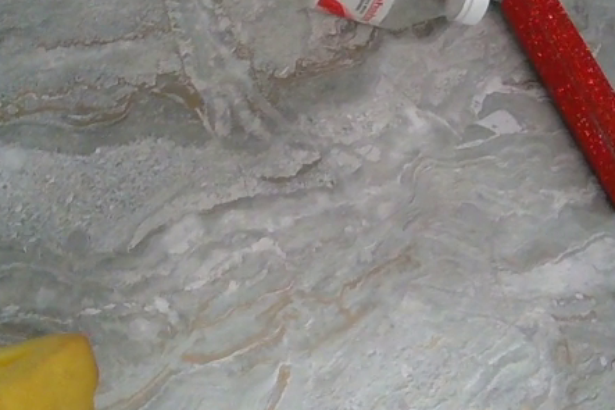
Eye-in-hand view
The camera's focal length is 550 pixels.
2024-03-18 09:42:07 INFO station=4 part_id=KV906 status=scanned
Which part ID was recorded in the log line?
KV906
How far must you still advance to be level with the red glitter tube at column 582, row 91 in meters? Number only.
0.307
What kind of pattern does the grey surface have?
It has a marble-like pattern of wavy veins, some of them brownish.
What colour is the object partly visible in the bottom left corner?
The object in the bottom left corner is yellow.
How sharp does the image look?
Somewhat soft and slightly blurry
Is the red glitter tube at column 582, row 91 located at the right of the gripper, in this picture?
yes
